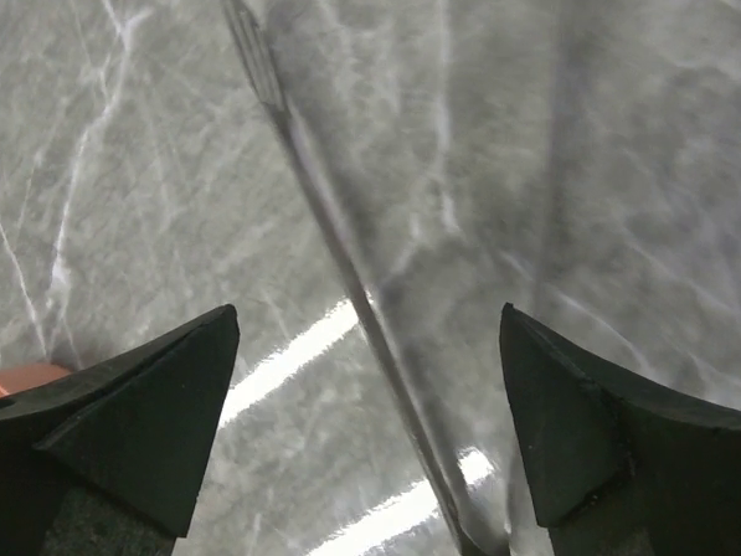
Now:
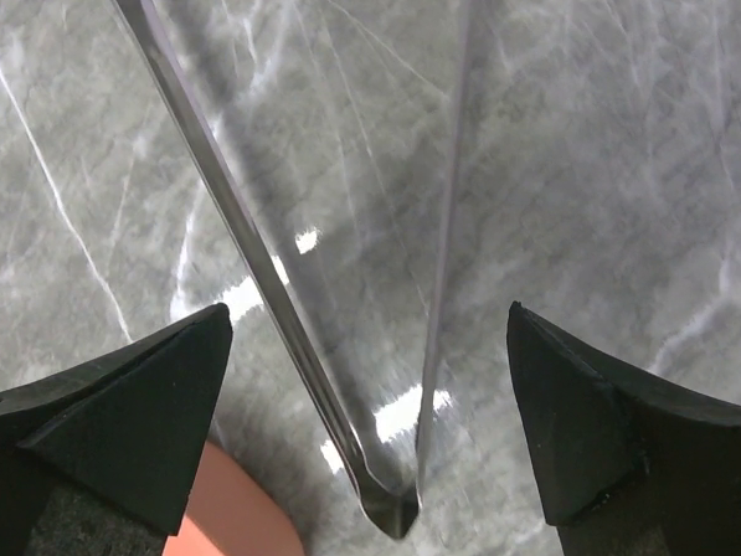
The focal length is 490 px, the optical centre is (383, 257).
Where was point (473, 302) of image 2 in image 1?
[243, 255]
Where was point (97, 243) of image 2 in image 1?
[10, 227]
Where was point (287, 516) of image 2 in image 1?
hidden
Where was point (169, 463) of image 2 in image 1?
on the gripper
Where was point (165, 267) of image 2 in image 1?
[50, 241]
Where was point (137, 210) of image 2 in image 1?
[34, 202]
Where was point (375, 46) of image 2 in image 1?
[176, 80]
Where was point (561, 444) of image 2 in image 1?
on the gripper
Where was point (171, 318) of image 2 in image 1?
[53, 278]
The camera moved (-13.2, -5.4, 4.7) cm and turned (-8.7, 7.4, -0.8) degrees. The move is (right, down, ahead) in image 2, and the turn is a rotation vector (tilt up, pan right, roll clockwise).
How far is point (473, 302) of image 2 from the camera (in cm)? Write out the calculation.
In image 1: (243, 255)
Lens distortion: small
Without the rotation = (243, 255) rotated by (8.7, -7.4, 0.8) degrees = (170, 175)
Disparity in x = 170 - 473 = -303 px
Pixels from centre = 170 - 383 = -213 px
Depth = (focal length * move right - pixels from centre * move ahead) / disparity = (490 * (-13.2) - (-213) * 4.7) / (-303) = (-6468 - (-1001.1)) / (-303) = -5466.9 / (-303) = 18.0 cm
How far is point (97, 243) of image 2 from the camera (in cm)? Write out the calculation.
In image 1: (10, 227)
Lens distortion: small
Without the rotation = (10, 227) rotated by (8.7, -7.4, 0.8) degrees = (-112, 136)
Disparity in x = -112 - 97 = -209 px
Pixels from centre = -112 - 383 = -495 px
Depth = (focal length * move right - pixels from centre * move ahead) / disparity = (490 * (-13.2) - (-495) * 4.7) / (-209) = (-6468 - (-2326.5)) / (-209) = -4141.5 / (-209) = 19.8 cm
